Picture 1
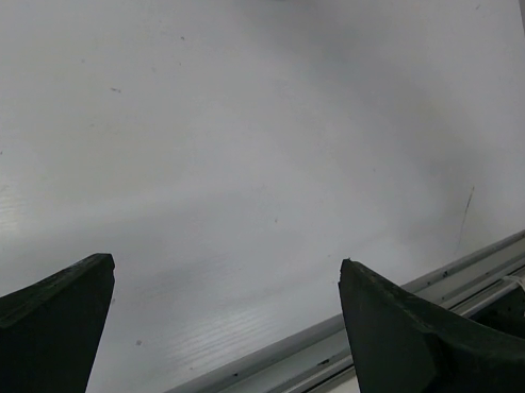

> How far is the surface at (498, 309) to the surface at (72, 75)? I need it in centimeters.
58 cm.
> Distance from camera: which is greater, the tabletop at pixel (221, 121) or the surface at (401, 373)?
The tabletop at pixel (221, 121).
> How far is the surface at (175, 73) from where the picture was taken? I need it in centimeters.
35 cm.
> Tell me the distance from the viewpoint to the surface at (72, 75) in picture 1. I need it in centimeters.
30 cm.
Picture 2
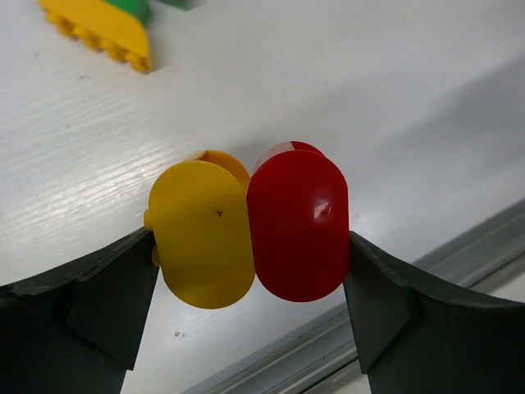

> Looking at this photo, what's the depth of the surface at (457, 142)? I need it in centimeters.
28 cm.
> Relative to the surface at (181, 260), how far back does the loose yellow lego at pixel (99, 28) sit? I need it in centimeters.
6 cm.
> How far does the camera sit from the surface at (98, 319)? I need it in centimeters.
9 cm.
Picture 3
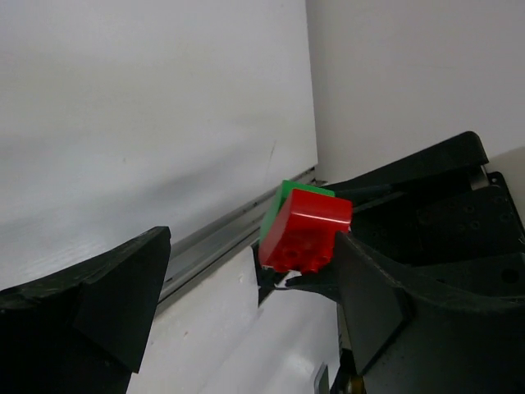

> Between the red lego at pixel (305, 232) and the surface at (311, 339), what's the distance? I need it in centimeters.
73 cm.
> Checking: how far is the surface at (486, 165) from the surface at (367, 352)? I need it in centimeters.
16 cm.
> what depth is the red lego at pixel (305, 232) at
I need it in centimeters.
16 cm.
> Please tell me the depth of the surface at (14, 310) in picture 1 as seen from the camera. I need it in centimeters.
9 cm.
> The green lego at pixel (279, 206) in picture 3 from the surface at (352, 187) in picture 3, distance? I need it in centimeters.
5 cm.
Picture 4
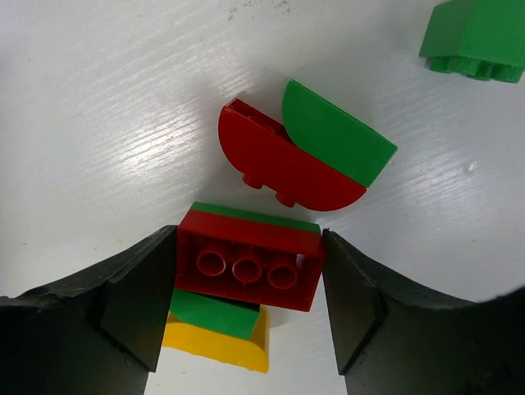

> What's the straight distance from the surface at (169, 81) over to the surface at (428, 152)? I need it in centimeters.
12 cm.
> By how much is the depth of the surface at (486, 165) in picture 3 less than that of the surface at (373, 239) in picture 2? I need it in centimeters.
8 cm.
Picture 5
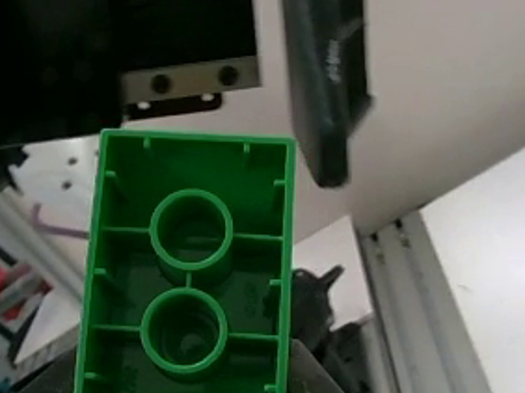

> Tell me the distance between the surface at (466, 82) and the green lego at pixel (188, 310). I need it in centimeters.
69 cm.
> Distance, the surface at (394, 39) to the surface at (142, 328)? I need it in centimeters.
68 cm.
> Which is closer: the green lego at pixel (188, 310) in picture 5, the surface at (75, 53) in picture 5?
The green lego at pixel (188, 310) in picture 5.
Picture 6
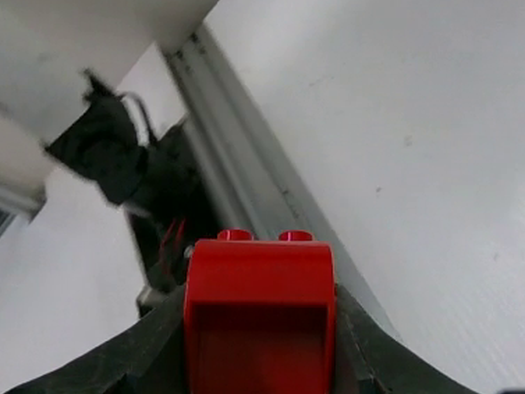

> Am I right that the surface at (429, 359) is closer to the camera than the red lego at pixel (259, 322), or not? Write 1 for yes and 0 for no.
0
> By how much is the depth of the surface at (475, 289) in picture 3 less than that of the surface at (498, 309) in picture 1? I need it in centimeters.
41 cm.
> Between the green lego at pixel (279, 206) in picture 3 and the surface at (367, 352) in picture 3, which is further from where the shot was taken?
The green lego at pixel (279, 206) in picture 3.
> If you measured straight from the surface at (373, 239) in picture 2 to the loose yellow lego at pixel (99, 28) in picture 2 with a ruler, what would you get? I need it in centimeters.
25 cm.
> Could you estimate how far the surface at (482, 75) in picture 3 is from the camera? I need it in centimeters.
62 cm.
